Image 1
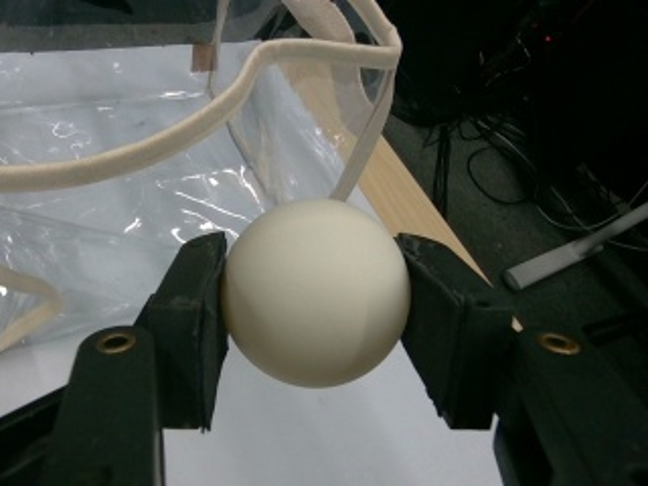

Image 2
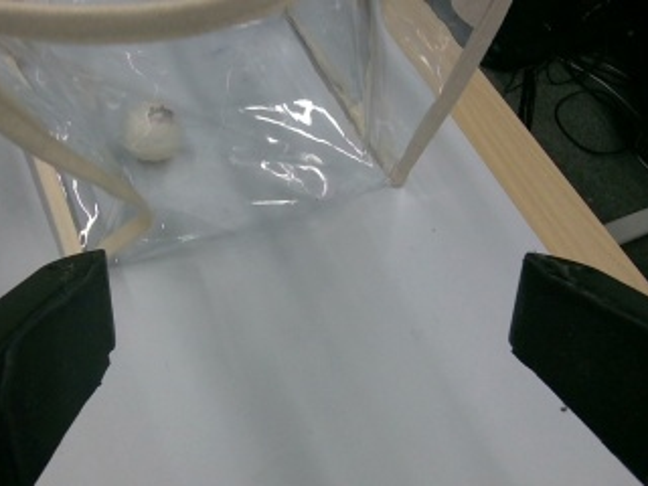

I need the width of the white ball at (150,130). ~4.1 cm
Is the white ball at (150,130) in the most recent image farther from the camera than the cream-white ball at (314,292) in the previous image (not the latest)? yep
